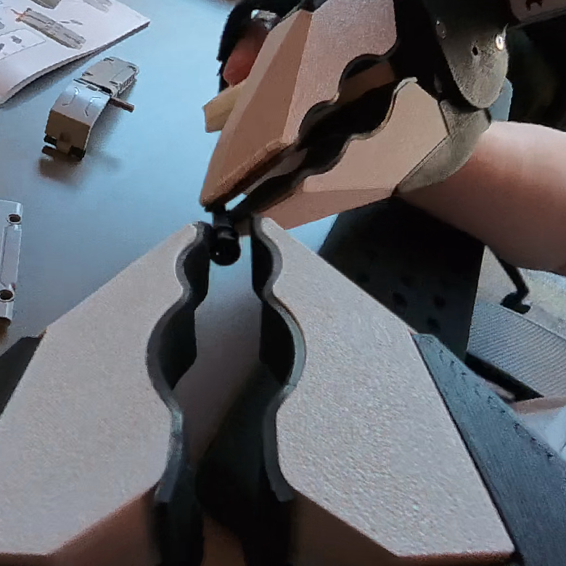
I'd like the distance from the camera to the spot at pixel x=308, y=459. 75 mm
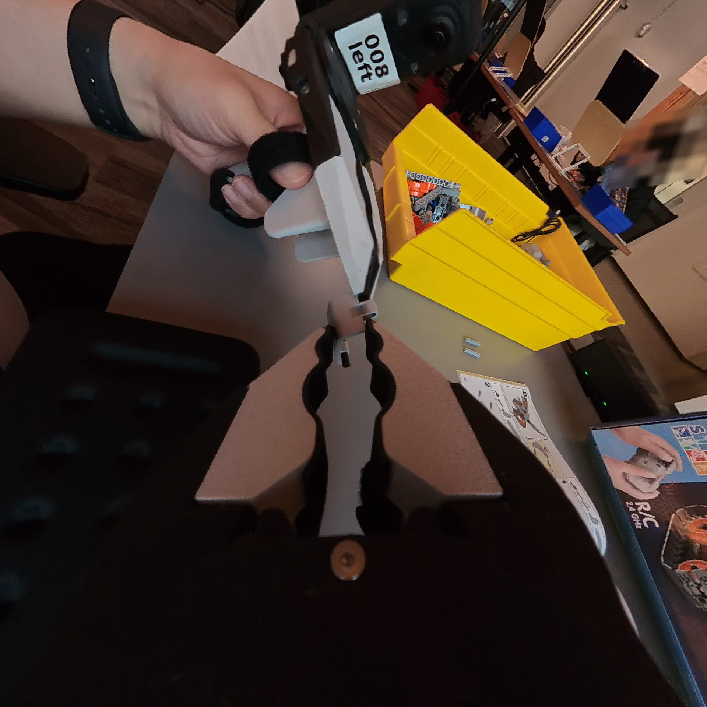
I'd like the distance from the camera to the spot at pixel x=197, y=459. 72 mm
